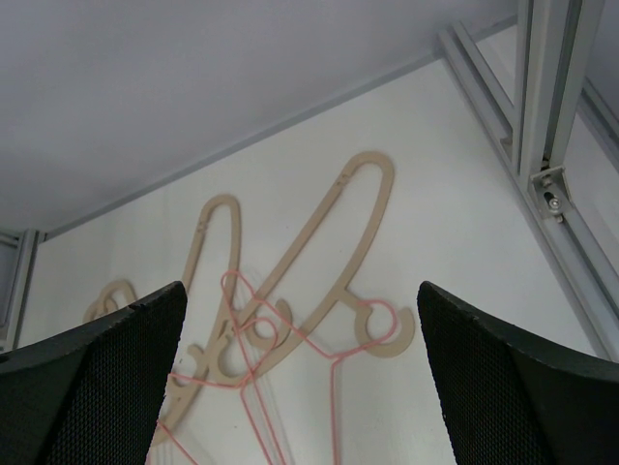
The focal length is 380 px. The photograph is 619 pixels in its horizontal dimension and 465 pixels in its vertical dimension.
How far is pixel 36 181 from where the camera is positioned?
77.8cm

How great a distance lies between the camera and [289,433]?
1.623 ft

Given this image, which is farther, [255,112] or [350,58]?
[255,112]

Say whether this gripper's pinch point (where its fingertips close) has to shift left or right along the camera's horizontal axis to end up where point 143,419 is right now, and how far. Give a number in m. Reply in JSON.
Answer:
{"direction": "left", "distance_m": 0.045}

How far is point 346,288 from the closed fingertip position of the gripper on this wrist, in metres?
0.398

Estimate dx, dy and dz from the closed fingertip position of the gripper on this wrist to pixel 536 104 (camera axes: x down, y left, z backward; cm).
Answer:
(-13.3, -19.9, -17.4)

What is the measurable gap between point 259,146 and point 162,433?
50.9 cm

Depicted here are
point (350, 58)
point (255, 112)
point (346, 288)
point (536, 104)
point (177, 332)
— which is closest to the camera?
point (177, 332)

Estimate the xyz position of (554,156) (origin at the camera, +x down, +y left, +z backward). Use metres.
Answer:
(-0.082, -0.255, -0.390)

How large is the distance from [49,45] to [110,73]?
8.2 centimetres

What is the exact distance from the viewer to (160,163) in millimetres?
786

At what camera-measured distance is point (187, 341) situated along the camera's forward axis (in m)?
0.619

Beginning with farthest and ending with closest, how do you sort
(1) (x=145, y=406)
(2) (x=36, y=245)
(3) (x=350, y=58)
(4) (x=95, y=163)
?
(2) (x=36, y=245) → (4) (x=95, y=163) → (3) (x=350, y=58) → (1) (x=145, y=406)

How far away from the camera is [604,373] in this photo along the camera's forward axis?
2.52 inches

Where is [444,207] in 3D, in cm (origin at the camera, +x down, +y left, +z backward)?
(-3.9, -18.7, -52.5)

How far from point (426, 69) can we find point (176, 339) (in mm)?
632

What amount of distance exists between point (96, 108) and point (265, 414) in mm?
568

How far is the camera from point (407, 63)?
25.89 inches

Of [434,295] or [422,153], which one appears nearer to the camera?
[434,295]

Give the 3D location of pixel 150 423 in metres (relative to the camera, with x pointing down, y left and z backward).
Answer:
(0.057, 0.049, -0.115)

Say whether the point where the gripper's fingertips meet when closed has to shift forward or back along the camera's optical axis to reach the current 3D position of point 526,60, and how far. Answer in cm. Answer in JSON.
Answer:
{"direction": "forward", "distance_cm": 15.1}

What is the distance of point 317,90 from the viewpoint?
2.251 ft

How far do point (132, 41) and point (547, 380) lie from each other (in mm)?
650

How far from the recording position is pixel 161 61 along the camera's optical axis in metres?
0.586

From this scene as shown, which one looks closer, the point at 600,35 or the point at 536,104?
the point at 536,104

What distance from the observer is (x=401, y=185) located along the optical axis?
0.565 meters

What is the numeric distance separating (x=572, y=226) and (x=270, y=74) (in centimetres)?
49.9
